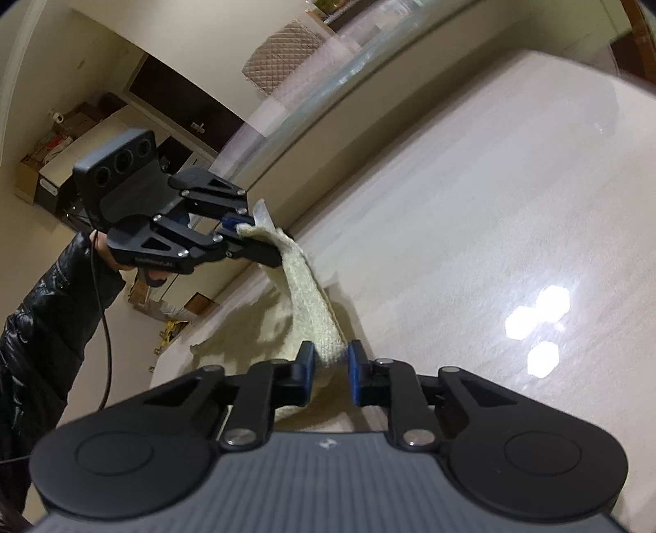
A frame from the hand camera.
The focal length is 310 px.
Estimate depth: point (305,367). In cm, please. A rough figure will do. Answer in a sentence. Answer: The depth of point (305,367) is 10 centimeters.
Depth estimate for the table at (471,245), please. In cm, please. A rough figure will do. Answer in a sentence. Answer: The camera's distance to the table at (471,245) comes out to 16 centimeters.
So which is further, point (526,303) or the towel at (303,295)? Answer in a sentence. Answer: Of point (526,303) and the towel at (303,295), the one with the larger depth is the towel at (303,295).
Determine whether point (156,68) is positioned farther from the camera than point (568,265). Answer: Yes.
